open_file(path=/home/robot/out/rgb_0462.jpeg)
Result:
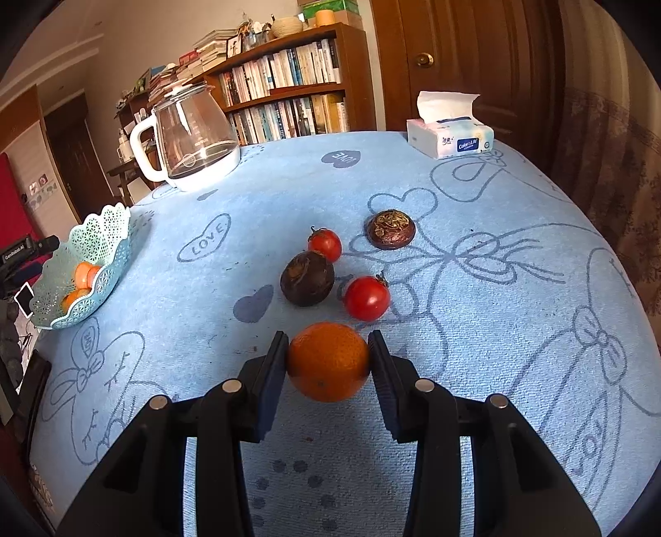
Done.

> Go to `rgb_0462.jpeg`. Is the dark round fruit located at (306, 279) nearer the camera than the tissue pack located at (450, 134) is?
Yes
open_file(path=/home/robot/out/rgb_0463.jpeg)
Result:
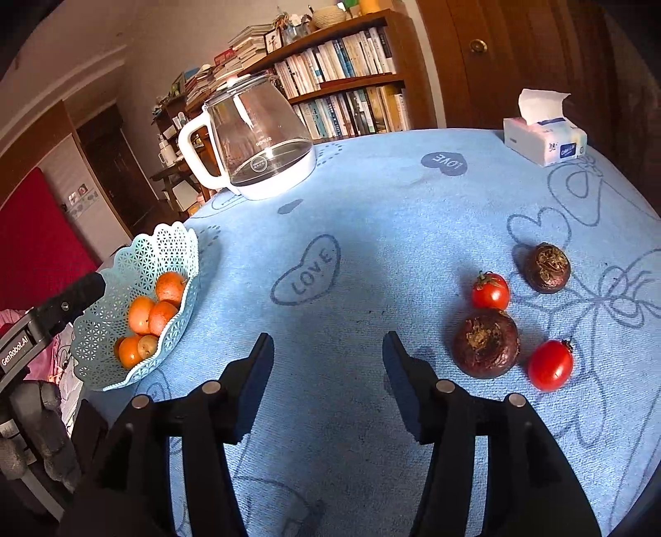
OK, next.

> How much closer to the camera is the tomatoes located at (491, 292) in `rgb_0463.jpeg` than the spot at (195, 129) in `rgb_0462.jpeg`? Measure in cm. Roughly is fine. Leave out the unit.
21
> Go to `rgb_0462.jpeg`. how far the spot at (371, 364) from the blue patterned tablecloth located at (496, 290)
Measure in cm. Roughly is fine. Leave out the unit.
12
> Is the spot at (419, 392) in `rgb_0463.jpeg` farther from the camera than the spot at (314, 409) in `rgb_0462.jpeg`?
No
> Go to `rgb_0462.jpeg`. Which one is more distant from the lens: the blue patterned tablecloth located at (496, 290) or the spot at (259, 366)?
blue patterned tablecloth located at (496, 290)
